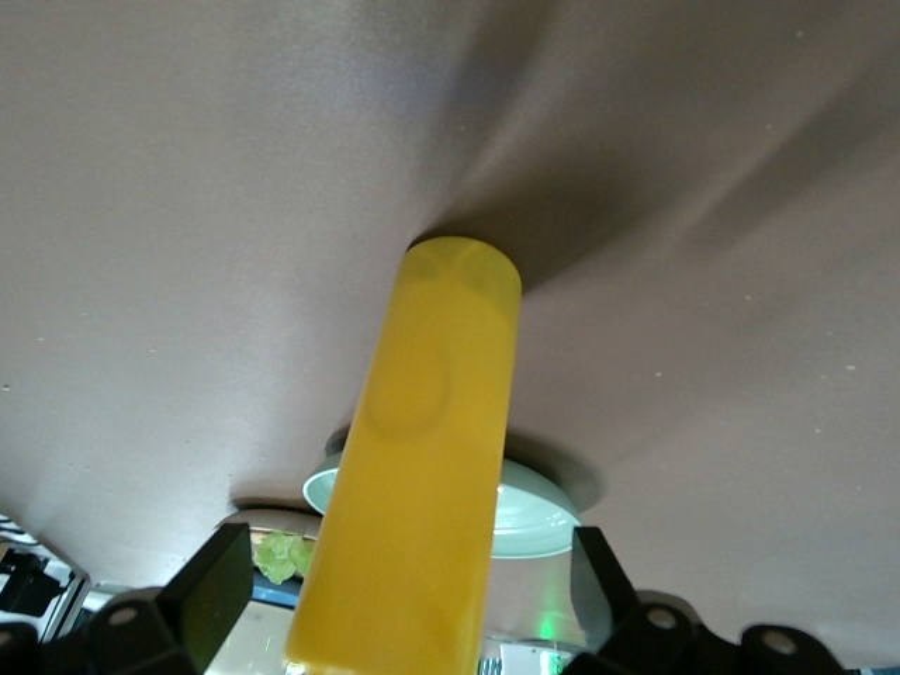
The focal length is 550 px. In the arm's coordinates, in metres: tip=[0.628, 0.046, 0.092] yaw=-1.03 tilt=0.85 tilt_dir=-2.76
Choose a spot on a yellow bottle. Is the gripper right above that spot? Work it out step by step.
Yellow bottle: at (395, 587)
Where the gripper would land: (462, 297)
Gap right in the image: about 0.001 m
Gap up in the image: about 0.034 m (measured parallel to the ground, though from here the point appears below the landing spot)
Image right, in the arm's axes = (cos(yaw), sin(yaw)) = (cos(-1.03), sin(-1.03)) = (0.515, -0.857)
Image up, in the arm's axes = (-sin(yaw), cos(yaw)) = (0.857, 0.515)
Move = gap right * image right + gap up * image up = 0.001 * (0.515, -0.857) + 0.034 * (0.857, 0.515) = (0.030, 0.017) m
Target = tip + move = (0.628, 0.046) + (0.030, 0.017) = (0.658, 0.063) m
Length of the move = sqrt(0.030^2 + 0.017^2) = 0.034 m
Lined up (within 0.02 m)? 0.034 >= 0.02, so no
